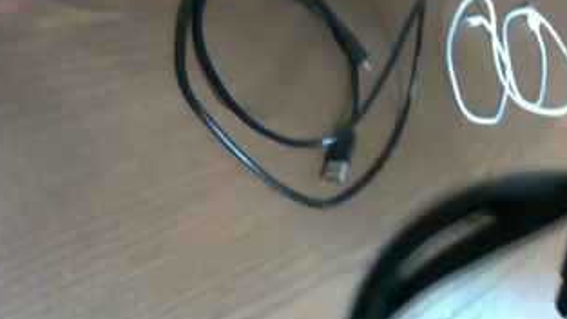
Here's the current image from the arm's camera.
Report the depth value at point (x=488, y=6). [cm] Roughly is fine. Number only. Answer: 54
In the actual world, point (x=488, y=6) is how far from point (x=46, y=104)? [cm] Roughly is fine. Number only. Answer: 42
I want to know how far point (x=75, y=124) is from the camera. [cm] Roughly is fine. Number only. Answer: 27
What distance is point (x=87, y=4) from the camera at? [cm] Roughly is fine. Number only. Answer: 28
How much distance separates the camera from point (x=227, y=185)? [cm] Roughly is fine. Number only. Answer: 32
